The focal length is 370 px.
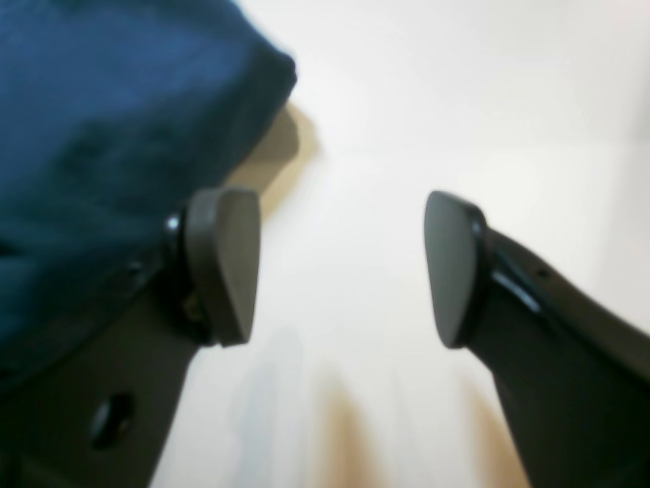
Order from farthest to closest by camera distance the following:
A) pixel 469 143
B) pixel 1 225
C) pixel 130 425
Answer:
1. pixel 469 143
2. pixel 1 225
3. pixel 130 425

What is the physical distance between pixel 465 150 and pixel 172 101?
0.15 m

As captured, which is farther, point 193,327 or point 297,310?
point 297,310

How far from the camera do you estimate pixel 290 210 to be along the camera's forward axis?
0.19 meters

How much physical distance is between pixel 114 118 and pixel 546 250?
0.721 ft

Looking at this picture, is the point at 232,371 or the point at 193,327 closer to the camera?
the point at 193,327

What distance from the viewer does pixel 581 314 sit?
6.1 cm

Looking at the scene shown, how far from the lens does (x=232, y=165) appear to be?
0.614ft

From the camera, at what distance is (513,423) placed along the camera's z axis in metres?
0.07

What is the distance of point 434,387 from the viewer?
0.17 m

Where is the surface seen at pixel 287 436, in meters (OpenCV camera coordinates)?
(-0.016, 0.082, 0.159)

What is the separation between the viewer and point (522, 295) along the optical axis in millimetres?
70

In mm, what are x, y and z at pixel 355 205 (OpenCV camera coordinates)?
(16, -20, 190)

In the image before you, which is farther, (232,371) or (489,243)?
(232,371)

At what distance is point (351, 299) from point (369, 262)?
0.02 meters

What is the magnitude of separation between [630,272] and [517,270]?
6.71 inches

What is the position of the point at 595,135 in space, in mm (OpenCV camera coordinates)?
(160, -64, 212)

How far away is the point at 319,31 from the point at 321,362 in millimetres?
186

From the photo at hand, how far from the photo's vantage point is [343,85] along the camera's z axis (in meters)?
0.21

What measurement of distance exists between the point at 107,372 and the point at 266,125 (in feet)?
0.50

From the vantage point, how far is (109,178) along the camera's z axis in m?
0.17

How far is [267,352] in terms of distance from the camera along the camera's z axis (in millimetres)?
168

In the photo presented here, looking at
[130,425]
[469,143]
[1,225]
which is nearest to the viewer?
[130,425]
